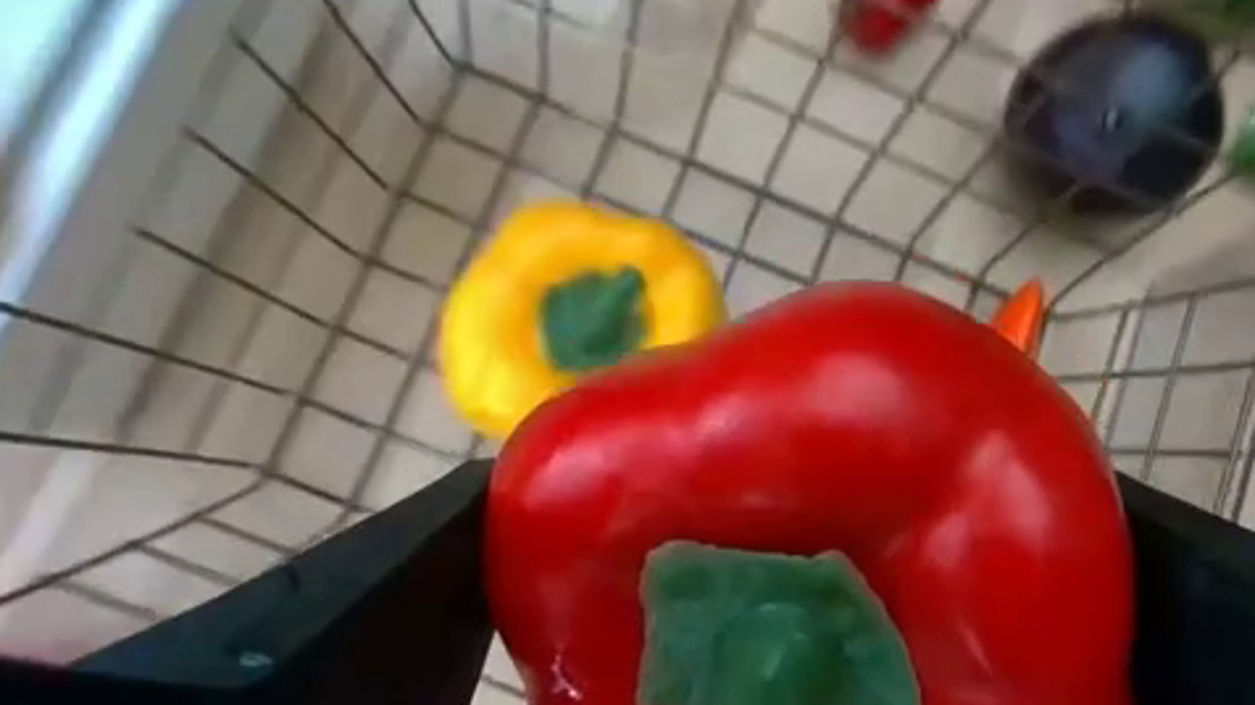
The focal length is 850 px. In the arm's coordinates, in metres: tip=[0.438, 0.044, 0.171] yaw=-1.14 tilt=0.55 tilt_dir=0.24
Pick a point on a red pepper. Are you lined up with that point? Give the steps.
Red pepper: at (811, 537)
Spot straight below the gripper: (788, 513)
Gap right in the picture ≈ -0.003 m
Gap up in the picture ≈ -0.003 m
Picture right, in the arm's axes = (cos(yaw), sin(yaw)) = (cos(-1.14), sin(-1.14)) = (0.418, -0.909)
Picture up, in the arm's axes = (-sin(yaw), cos(yaw)) = (0.909, 0.418)
Move = gap right × picture right + gap up × picture up = -0.003 × (0.418, -0.909) + (-0.003) × (0.909, 0.418) = (-0.004, 0.001) m
Goal = tip + move = (0.438, 0.044) + (-0.004, 0.001) = (0.434, 0.045) m
Length of the move = √((-0.004)² + 0.001²) = 0.004 m
Lined up (within 0.02 m)? 0.004 < 0.02, so yes
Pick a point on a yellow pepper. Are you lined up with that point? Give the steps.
Yellow pepper: at (577, 314)
Spot straight below the gripper: (788, 513)
Gap right in the picture ≈ -0.032 m
Gap up in the picture ≈ 0.050 m
Picture right, in the arm's axes = (cos(yaw), sin(yaw)) = (cos(-1.14), sin(-1.14)) = (0.418, -0.909)
Picture up, in the arm's axes = (-sin(yaw), cos(yaw)) = (0.909, 0.418)
Move = gap right × picture right + gap up × picture up = -0.032 × (0.418, -0.909) + 0.050 × (0.909, 0.418) = (0.032, 0.050) m
Goal = tip + move = (0.438, 0.044) + (0.032, 0.050) = (0.470, 0.094) m
Length of the move = √(0.032² + 0.050²) = 0.059 m
Lined up (within 0.02 m)? 0.059 ≥ 0.02, so no
